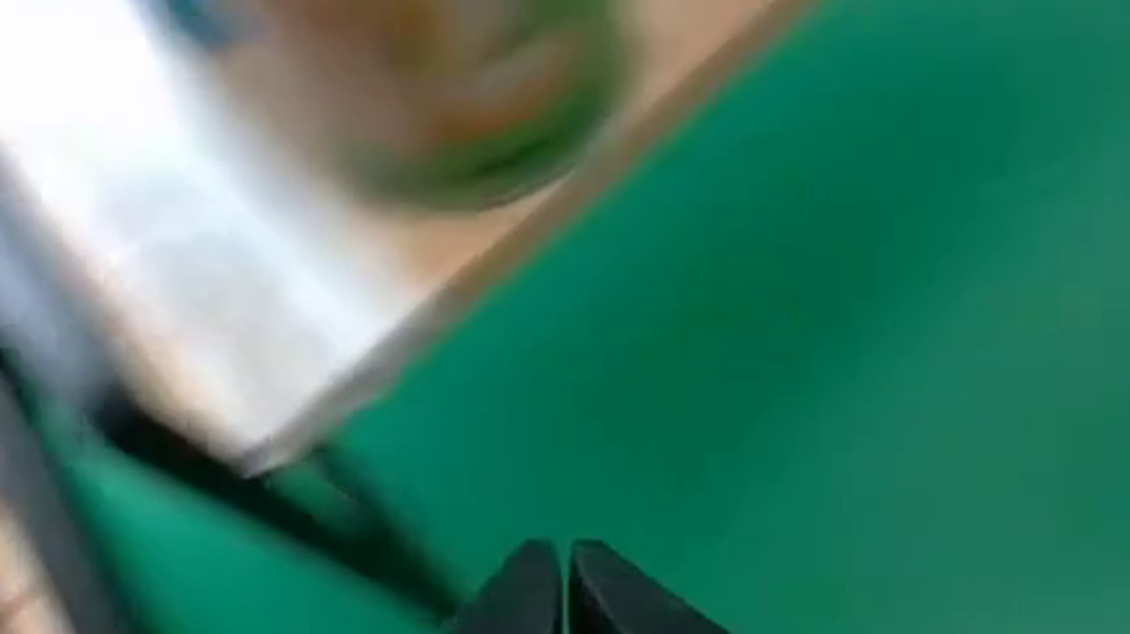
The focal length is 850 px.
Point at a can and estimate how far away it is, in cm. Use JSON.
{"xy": [453, 48], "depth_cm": 12.9}
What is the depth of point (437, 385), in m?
0.307
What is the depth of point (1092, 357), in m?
0.255
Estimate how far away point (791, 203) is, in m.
0.297
